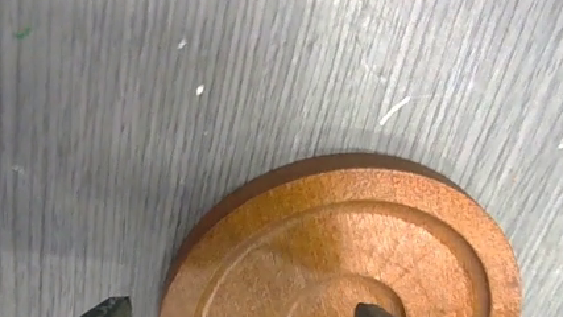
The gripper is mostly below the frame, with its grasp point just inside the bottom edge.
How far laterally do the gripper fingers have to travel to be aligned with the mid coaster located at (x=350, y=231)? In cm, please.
Something like 3.0 centimeters right.
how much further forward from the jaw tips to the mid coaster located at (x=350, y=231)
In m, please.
0.021 meters along the approach axis.
